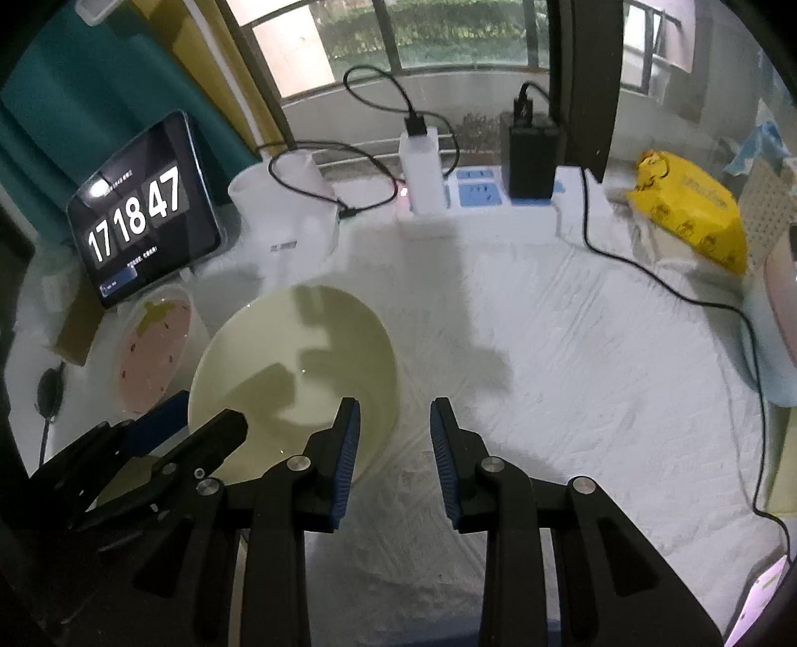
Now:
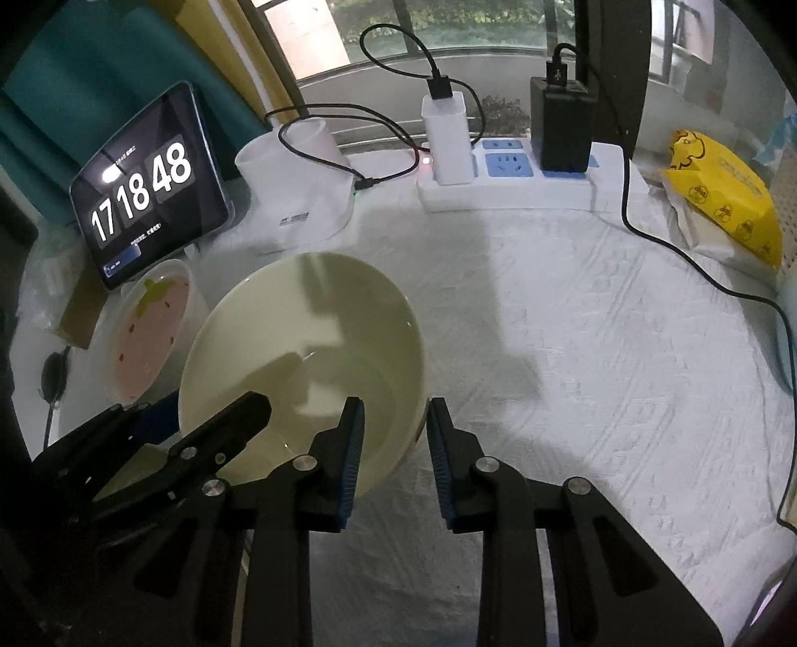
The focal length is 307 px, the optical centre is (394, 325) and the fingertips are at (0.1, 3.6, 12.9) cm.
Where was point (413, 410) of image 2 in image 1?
[392, 420]
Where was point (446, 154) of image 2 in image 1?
[421, 188]
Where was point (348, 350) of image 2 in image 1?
[336, 369]
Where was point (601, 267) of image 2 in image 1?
[565, 287]
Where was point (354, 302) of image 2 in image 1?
[341, 326]
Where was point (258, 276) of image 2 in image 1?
[257, 304]
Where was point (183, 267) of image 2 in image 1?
[182, 292]
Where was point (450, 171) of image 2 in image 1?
[425, 203]
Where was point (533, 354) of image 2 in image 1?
[500, 368]
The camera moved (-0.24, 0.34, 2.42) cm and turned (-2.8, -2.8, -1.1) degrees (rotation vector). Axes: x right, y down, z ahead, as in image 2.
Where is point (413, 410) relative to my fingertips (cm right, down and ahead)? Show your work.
In image 1: (392, 420)
Lens distortion: small
Corrected for the turn = (392, 420) rotated by (2.8, 2.8, 1.1) degrees = (405, 404)
Disparity in x = 405 - 413 = -8 px, too small to triangulate
Depth by eye ≈ 11.8 cm
Right of the camera ≈ 0.8 cm
Down from the camera ≈ 3.4 cm
Offset = (right, down, depth) - fingertips = (0.8, 3.4, 11.8) - (0.1, 3.6, 12.9) = (0.7, -0.2, -1.1) cm
Between the fingers? yes
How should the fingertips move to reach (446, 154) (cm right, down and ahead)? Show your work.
In image 1: (421, 188)
Lens distortion: too large to triangulate
Depth by eye ≈ 17.8 cm
Right of the camera ≈ 3.5 cm
Down from the camera ≈ -11.3 cm
Offset = (right, down, depth) - fingertips = (3.5, -11.3, 17.8) - (0.1, 3.6, 12.9) = (3.4, -14.9, 4.9) cm
Between the fingers? no
